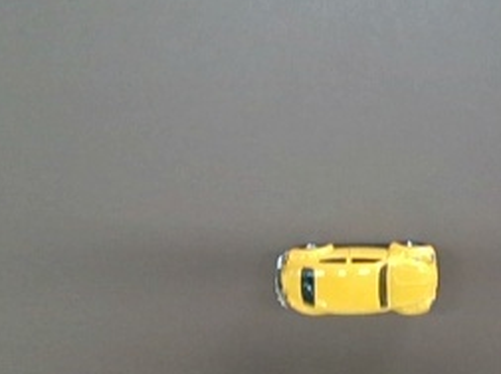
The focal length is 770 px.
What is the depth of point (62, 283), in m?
0.538
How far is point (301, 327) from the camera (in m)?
0.544
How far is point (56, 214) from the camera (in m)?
0.529
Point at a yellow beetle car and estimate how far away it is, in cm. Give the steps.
Location: (363, 278)
Opposite edges: (275, 280), (436, 277)
Apparent size = sqrt((436 - 275)**2 + (280 - 277)**2) = 161 px
Actual size ~ 10.8 cm
Distance = focal length * actual size / apparent size = 770 * 10.8 / 161 = 51.7 cm
